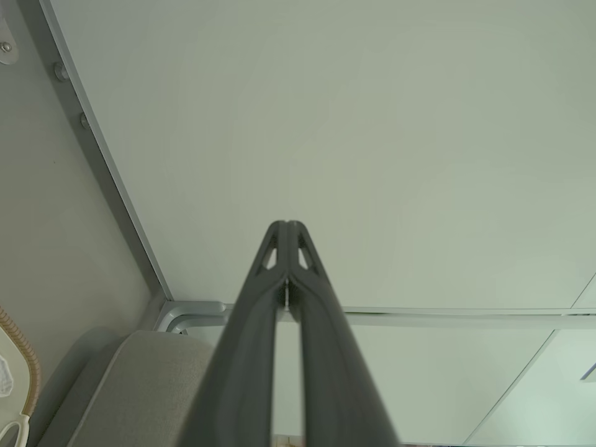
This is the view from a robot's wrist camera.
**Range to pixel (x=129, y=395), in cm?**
53.2 cm

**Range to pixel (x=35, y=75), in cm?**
51.1 cm

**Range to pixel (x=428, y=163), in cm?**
59.7 cm

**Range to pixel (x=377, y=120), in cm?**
55.2 cm

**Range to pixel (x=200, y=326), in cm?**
94.2 cm

